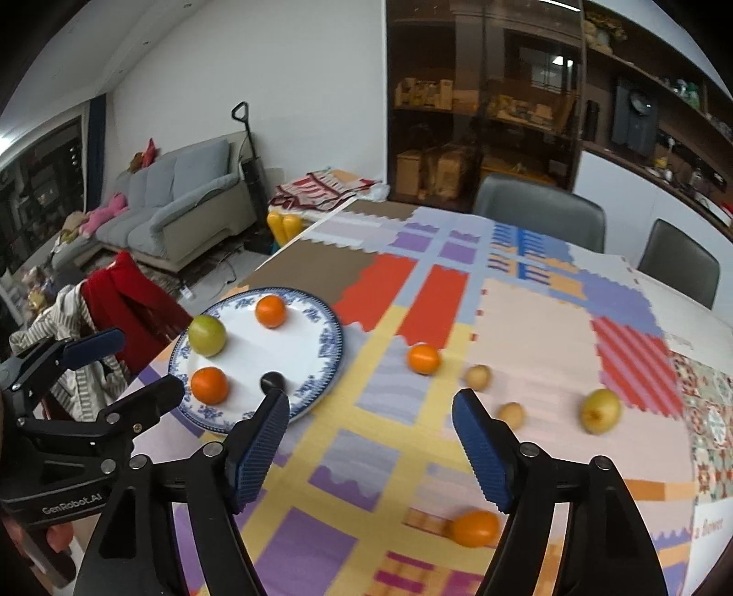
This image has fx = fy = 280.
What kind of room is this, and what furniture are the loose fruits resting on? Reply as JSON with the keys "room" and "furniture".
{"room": "living and dining area", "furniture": "table"}
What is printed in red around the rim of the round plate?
The rim's pattern is blue, not red.
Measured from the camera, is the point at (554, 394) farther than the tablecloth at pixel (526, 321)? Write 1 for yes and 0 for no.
0
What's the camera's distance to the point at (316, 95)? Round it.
1.29 metres.
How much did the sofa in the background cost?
The photo can't tell us what the sofa cost.
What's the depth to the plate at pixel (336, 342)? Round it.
0.31 metres.
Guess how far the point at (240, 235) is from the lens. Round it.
2.11 metres.
